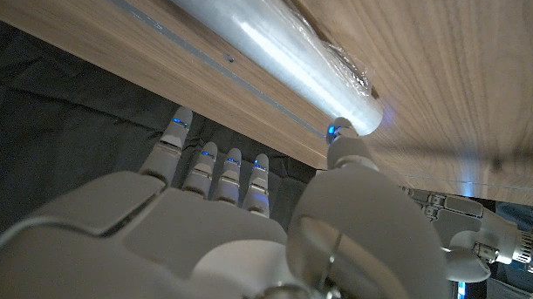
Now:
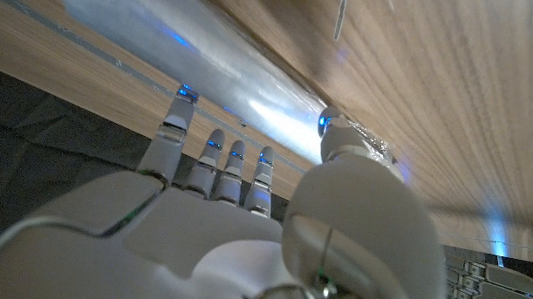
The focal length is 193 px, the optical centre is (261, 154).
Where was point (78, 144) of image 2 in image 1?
[59, 90]
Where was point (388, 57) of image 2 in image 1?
out of view
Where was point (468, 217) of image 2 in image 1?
[439, 157]
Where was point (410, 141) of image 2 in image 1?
[391, 71]
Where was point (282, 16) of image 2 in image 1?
out of view
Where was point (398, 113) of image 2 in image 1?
[380, 37]
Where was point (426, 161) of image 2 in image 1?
[405, 95]
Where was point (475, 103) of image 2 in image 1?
[452, 20]
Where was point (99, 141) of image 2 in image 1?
[82, 88]
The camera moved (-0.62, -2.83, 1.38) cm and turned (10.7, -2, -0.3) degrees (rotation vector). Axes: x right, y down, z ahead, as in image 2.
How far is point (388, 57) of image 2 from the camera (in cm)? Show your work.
Same point in image 1: out of view, so can't triangulate
Depth ≈ 12.0 cm
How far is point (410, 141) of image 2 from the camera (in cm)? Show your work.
Same point in image 1: (391, 71)
Lens distortion: small, but non-square pixels can throw off triangulation
Depth ≈ 19.1 cm
